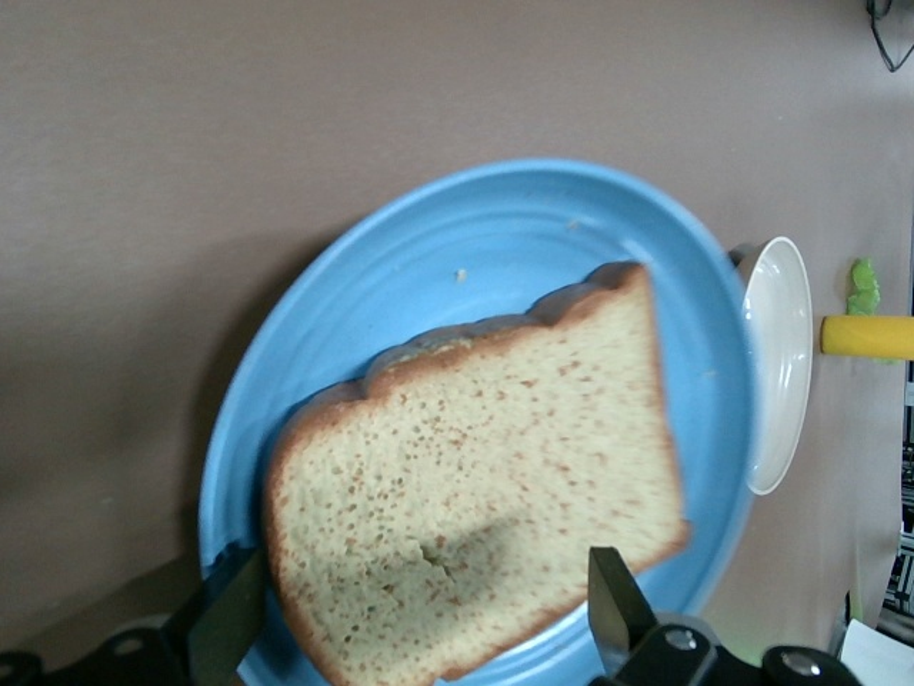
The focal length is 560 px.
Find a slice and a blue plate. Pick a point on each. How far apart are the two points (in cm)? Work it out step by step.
Slice: at (446, 486), depth ≈ 16.8 cm
Blue plate: at (467, 249), depth ≈ 18.8 cm
Offset in the image plane ≈ 7.6 cm
Depth offset = 18.8 - 16.8 = 2.0 cm
Distance = √(offset in the image plane² + depth offset²) = √(7.6² + 2.0²) = 7.9 cm
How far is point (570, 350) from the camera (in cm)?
18.1
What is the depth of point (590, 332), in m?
0.184
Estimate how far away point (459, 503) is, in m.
0.171
